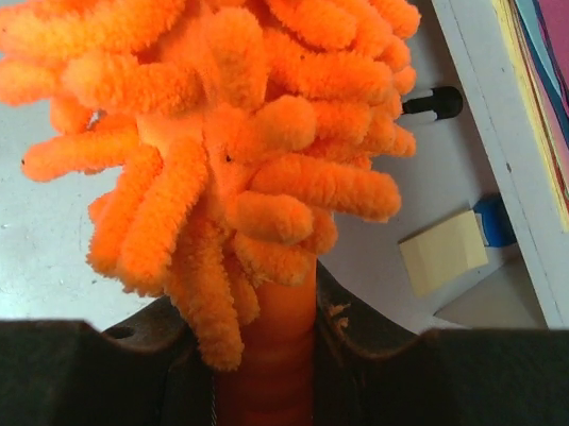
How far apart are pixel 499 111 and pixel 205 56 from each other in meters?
0.21

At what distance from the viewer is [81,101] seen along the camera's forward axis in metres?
0.06

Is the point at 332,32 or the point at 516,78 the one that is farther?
the point at 516,78

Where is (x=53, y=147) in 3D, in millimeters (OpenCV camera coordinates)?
(-43, -12, 76)

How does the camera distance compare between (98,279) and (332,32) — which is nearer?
(332,32)

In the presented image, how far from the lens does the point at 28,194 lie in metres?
0.25

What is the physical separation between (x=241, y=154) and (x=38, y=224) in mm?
234

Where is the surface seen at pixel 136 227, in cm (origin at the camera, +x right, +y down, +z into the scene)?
(-2.4, 0.2, 6.7)

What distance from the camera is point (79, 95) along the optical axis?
61 mm

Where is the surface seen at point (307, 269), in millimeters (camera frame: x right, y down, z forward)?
(5, 11, 84)

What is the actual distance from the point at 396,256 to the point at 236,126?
0.30m

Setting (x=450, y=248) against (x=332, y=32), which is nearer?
(x=332, y=32)

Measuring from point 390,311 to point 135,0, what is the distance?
0.33 meters

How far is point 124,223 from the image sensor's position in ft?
0.23

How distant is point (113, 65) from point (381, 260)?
311 millimetres

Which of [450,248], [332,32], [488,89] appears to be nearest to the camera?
[332,32]

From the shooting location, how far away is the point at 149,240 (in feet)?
0.21

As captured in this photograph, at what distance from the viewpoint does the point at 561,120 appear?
0.770 ft

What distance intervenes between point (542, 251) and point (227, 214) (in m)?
0.23

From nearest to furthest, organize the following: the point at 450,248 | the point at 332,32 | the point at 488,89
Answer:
the point at 332,32
the point at 488,89
the point at 450,248

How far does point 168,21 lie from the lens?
6.5cm

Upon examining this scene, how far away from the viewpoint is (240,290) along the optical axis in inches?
3.25

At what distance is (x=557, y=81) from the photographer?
0.759 ft
